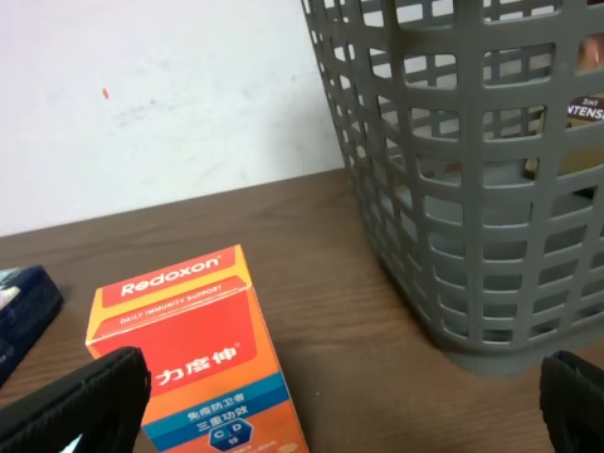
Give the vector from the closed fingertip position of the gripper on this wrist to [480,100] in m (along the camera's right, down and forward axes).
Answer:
(0.059, -0.083, 0.056)

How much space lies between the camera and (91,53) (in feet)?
1.768

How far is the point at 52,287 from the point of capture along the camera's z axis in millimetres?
443

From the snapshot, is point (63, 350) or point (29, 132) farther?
point (29, 132)

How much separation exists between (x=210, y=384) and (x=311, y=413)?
0.363 feet

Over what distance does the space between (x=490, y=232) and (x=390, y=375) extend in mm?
149

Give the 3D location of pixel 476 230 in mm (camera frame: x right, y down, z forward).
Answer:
(85, 2, 191)

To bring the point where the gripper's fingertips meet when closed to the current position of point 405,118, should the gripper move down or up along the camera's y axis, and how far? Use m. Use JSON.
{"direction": "up", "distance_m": 0.083}

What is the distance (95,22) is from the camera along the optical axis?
52.2cm

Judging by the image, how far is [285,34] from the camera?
54.0cm

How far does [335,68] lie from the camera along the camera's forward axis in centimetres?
27.9

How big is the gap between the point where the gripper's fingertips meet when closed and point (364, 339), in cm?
24.2

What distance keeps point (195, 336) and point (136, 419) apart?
85 millimetres

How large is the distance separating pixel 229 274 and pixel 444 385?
180mm

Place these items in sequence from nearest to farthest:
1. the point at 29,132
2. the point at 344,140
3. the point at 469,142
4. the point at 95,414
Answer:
1. the point at 95,414
2. the point at 469,142
3. the point at 344,140
4. the point at 29,132

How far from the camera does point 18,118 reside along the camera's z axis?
57.4 cm

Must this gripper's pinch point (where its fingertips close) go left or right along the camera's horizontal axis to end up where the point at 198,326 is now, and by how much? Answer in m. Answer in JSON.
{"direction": "left", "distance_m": 0.053}

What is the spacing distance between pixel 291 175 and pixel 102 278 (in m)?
0.292

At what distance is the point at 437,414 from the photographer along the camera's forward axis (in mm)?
255

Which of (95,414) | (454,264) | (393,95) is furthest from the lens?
(454,264)

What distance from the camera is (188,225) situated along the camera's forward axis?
567mm

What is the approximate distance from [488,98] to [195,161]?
52.2 centimetres

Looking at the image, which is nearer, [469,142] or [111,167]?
[469,142]

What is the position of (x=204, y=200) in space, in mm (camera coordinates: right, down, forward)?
(-143, -38, 627)

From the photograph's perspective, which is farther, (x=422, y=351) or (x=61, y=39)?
(x=61, y=39)

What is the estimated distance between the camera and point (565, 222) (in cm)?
18.3

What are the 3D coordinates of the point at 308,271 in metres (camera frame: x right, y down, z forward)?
(0.008, 0.046, 0.422)
